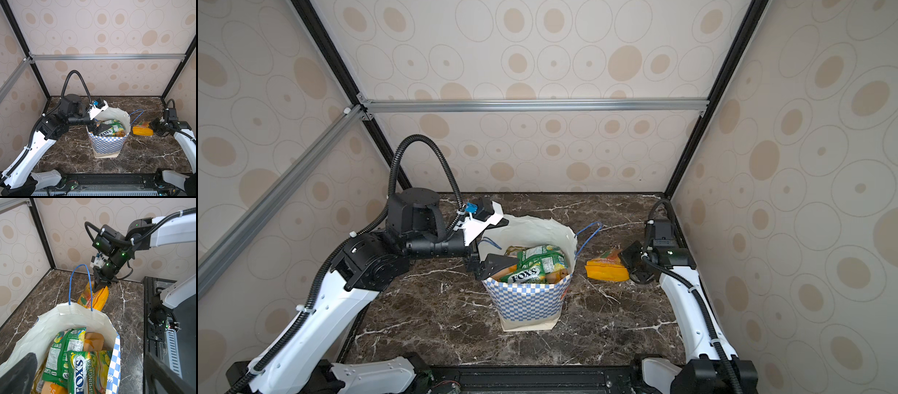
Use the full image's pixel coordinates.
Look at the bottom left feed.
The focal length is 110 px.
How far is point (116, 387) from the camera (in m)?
0.213
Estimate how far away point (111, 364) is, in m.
0.228
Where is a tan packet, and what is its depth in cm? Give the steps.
Pixel: (93, 342)
Edges: (84, 341), (104, 343)
Span in pixels = √((104 - 84)² + (343 - 341)²) = 20 px
Real span ≈ 6.7 cm
Depth = focal length · real span / span in pixels = 110 · 6.7 / 20 = 36.9 cm
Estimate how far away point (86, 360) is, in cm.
30.5
